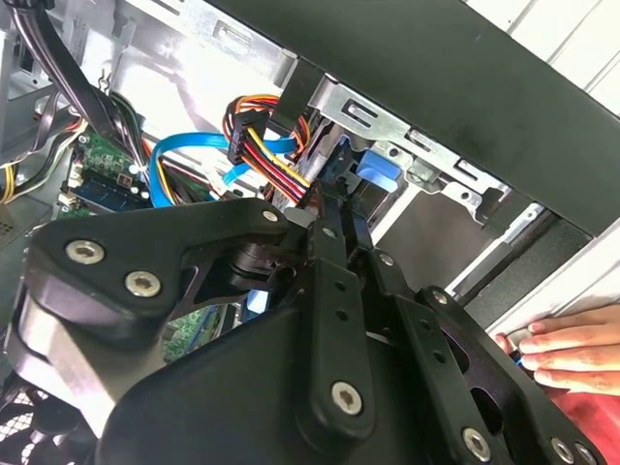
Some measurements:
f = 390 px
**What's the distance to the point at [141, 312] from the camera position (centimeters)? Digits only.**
6.7

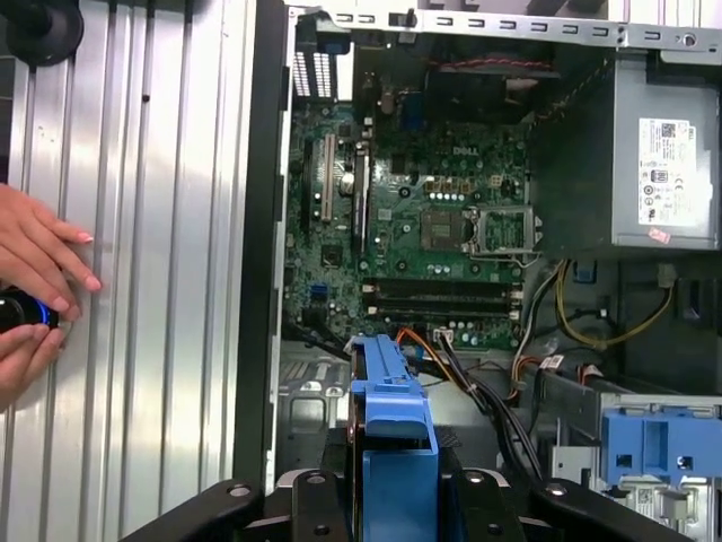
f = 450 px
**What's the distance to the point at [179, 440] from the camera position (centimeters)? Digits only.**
46.1

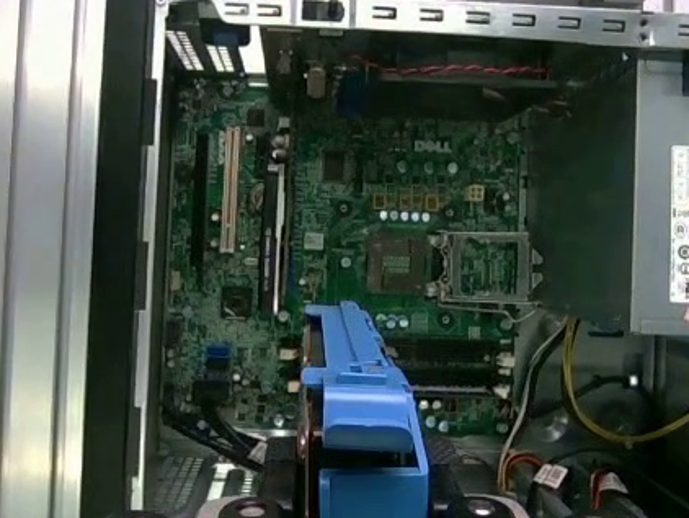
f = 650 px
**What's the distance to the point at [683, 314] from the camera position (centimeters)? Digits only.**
32.7

